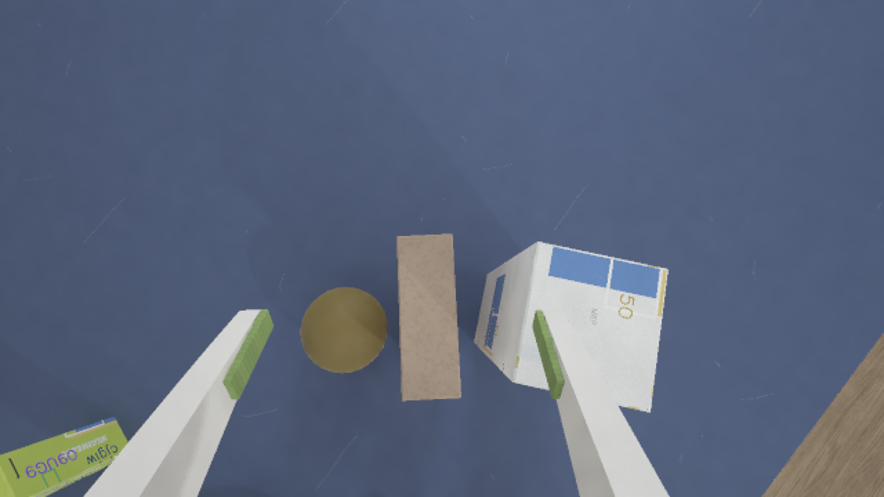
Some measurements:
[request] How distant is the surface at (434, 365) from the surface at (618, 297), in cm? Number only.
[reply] 8.2
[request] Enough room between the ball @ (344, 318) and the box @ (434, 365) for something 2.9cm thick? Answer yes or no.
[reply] no
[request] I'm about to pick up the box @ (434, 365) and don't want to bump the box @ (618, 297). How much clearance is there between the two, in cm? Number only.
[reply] 1.7
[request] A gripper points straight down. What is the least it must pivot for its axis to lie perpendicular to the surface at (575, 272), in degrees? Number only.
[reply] 0
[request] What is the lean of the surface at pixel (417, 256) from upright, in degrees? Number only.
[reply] 90
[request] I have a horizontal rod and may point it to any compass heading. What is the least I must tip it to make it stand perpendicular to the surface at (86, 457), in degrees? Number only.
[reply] 0
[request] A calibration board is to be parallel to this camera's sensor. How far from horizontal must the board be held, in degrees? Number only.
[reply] 9
